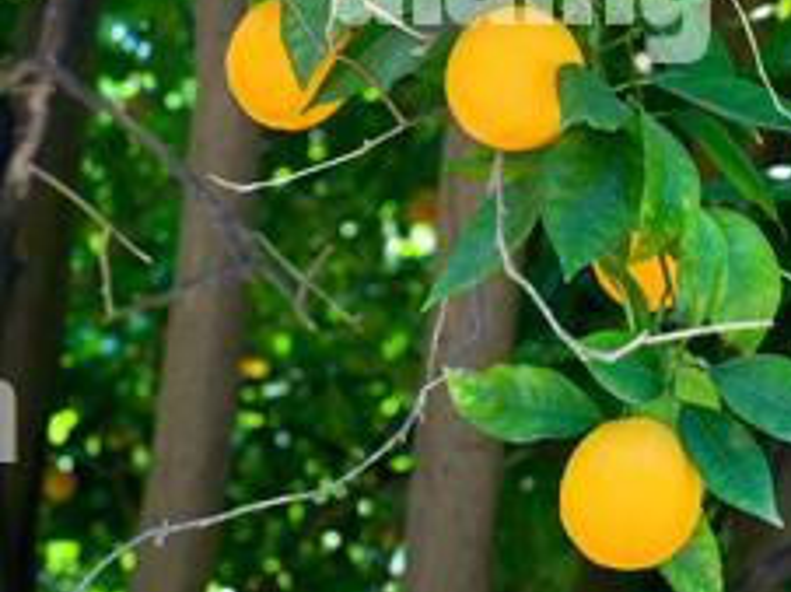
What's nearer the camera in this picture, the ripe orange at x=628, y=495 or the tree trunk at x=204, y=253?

The ripe orange

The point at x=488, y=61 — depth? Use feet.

Around 4.4 feet

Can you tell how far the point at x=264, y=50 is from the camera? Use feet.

Around 4.8 feet

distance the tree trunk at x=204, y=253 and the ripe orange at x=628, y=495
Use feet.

Around 3.5 feet

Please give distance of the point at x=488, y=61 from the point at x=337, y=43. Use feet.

Around 0.5 feet

